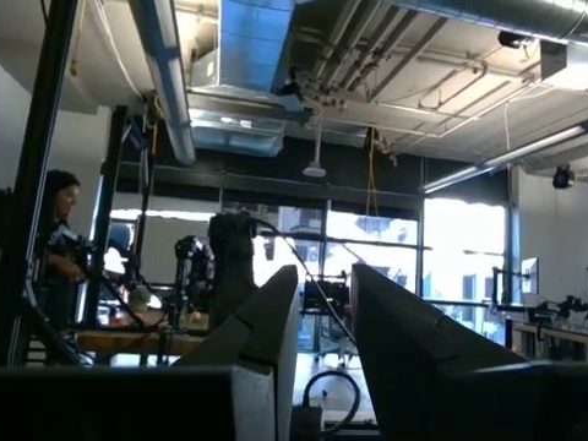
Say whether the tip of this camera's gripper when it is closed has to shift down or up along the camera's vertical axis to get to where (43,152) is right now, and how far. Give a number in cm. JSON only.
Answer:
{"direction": "up", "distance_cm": 14.1}

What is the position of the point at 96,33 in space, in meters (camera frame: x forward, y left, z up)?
(3.148, 1.584, 1.496)

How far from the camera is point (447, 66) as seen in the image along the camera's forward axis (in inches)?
136.22

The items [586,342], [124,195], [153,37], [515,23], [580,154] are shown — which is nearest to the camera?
[515,23]

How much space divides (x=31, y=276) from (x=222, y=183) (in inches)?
164.08

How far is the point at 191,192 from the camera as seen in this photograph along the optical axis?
4770mm

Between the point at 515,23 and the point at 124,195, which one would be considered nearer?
the point at 515,23

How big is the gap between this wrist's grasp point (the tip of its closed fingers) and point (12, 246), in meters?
0.768

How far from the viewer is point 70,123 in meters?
3.891

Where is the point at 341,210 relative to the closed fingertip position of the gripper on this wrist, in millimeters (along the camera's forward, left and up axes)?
(4824, -571, 149)

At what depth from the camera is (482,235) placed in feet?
16.354

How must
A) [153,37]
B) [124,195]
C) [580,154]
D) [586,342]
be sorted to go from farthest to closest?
[580,154]
[124,195]
[586,342]
[153,37]

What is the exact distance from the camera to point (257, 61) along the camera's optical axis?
3.011 m

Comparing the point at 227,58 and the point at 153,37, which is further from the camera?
the point at 227,58

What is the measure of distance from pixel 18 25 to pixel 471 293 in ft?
17.167

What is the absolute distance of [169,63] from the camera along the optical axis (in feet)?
9.269

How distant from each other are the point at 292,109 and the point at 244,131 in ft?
2.651

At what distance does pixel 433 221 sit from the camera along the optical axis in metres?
4.968

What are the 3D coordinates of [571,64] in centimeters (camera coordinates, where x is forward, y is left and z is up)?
(266.7, -189.2, 106.5)

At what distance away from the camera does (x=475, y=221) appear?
5008 mm

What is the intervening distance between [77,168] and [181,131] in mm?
1037

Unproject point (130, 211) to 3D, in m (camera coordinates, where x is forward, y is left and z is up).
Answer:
(4.085, 1.680, 0.096)

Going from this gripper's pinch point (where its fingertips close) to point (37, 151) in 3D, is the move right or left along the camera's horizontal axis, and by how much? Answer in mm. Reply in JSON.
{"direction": "left", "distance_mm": 474}

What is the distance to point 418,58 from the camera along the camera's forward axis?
3382mm

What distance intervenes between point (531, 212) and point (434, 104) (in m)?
2.026

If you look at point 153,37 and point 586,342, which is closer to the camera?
point 153,37

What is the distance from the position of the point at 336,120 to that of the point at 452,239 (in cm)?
207.1
